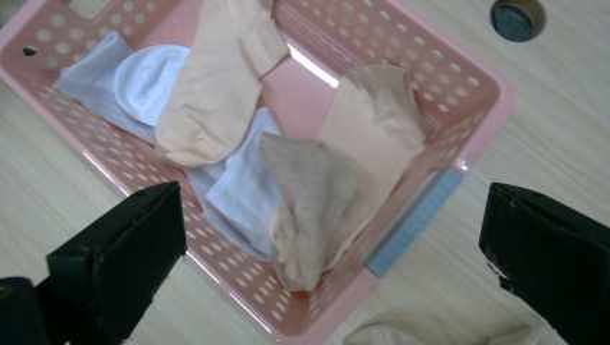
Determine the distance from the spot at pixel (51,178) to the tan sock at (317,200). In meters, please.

0.254

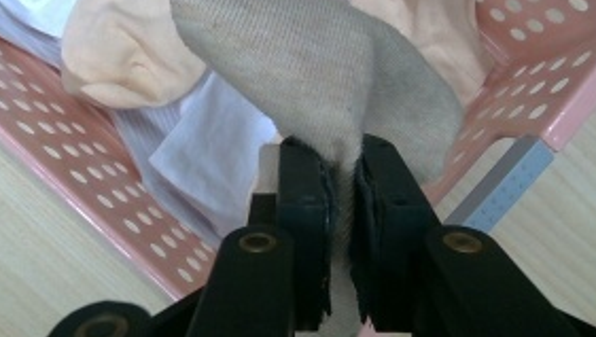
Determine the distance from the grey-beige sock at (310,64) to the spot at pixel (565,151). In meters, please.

0.235

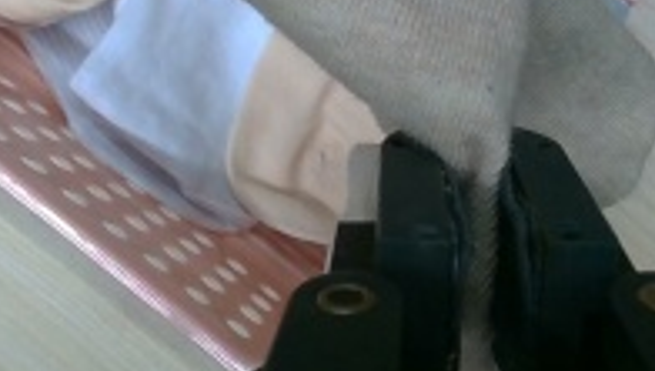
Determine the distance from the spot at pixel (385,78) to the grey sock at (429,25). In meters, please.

0.009

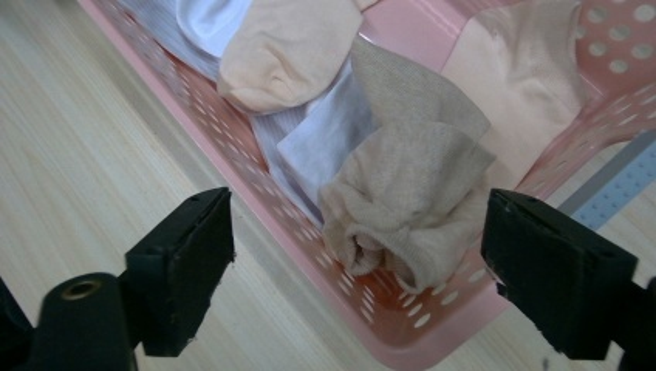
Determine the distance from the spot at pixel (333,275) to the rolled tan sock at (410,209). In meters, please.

0.046

